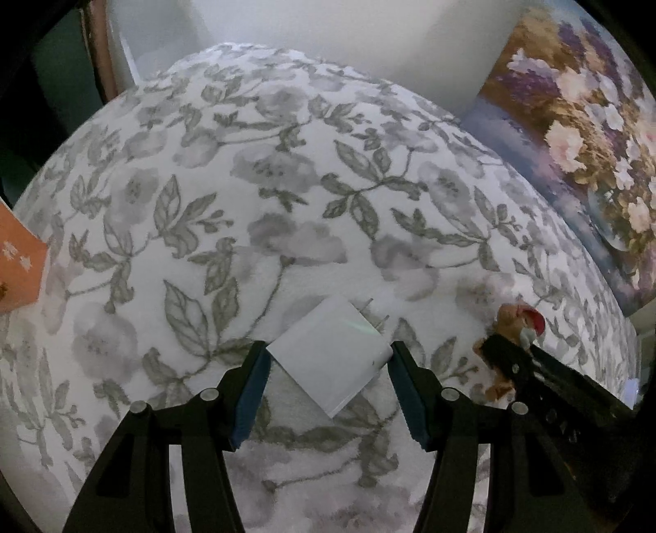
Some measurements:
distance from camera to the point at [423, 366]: 15.5cm
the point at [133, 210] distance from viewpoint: 15.9cm
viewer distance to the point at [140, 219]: 15.8cm
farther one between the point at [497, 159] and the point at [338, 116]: the point at [497, 159]
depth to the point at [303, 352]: 10.5cm
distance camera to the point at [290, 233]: 17.3cm
